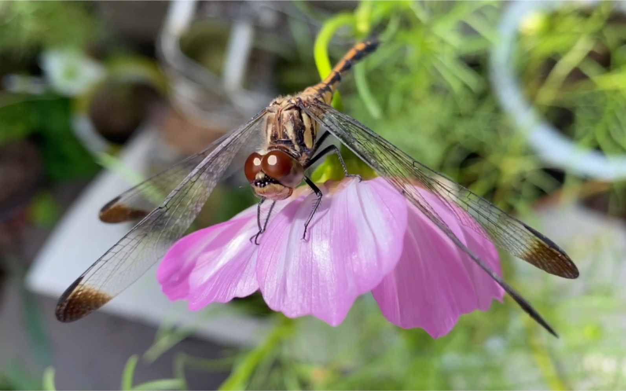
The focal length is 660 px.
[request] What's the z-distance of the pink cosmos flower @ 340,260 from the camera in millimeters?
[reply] 72 millimetres
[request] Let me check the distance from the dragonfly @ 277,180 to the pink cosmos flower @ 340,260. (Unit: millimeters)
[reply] 12 millimetres
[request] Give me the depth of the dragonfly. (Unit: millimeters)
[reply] 75 millimetres
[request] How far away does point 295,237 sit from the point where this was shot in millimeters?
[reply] 75 millimetres
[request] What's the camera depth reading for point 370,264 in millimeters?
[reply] 69 millimetres
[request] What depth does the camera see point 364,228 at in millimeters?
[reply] 73 millimetres
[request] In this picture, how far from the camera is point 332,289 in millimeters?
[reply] 71 millimetres
